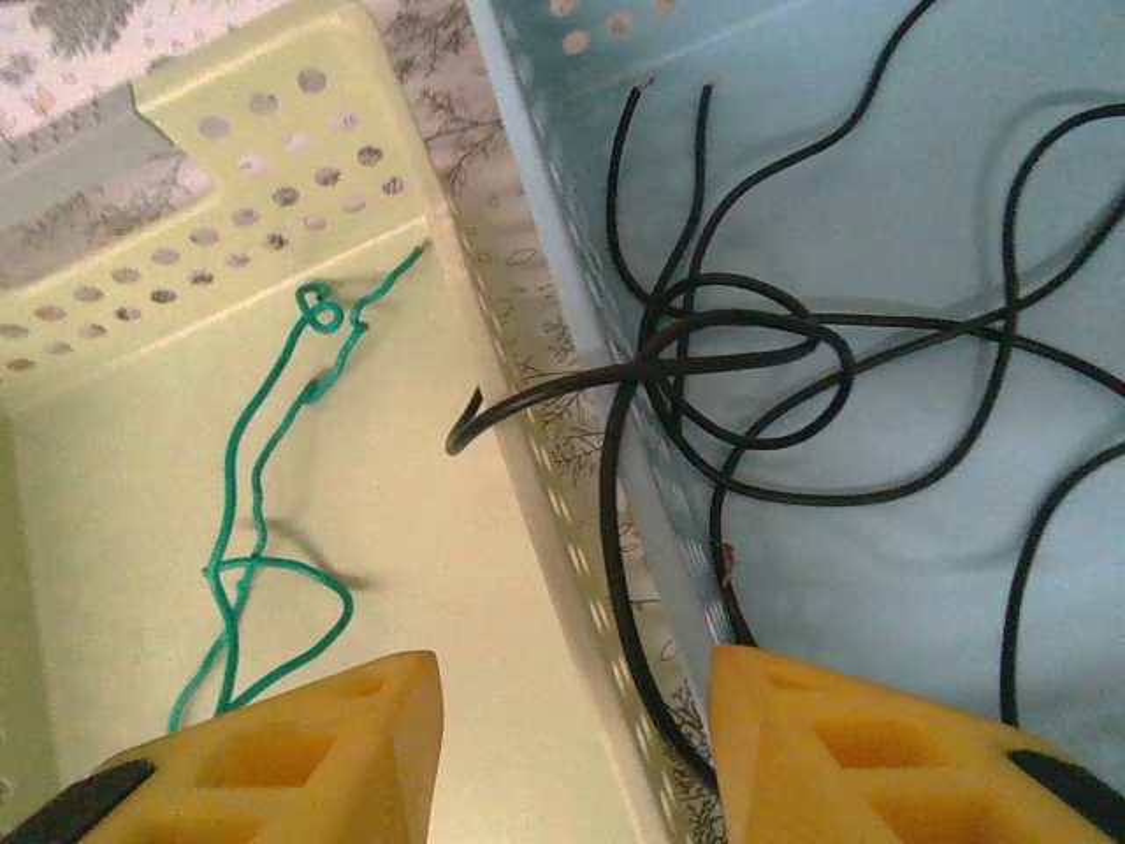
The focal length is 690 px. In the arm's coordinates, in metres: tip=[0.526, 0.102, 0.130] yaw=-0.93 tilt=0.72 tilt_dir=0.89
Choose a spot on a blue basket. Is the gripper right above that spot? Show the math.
Blue basket: at (985, 582)
Going straight down, the gripper lands at: (608, 665)
Gap right in the image ≈ 0.089 m
Gap up in the image ≈ 0.014 m
Image right, in the arm's axes = (cos(yaw), sin(yaw)) = (cos(-0.93), sin(-0.93)) = (0.598, -0.802)
Image up, in the arm's axes = (-sin(yaw), cos(yaw)) = (0.802, 0.598)
Move = gap right * image right + gap up * image up = 0.089 * (0.598, -0.802) + 0.014 * (0.802, 0.598) = (0.064, -0.063) m
New position = tip + move = (0.526, 0.102) + (0.064, -0.063) = (0.590, 0.039) m
Distance to move = sqrt(0.064^2 + (-0.063)^2) = 0.090 m
Lined up (within 0.02 m)? 0.090 >= 0.02, so no
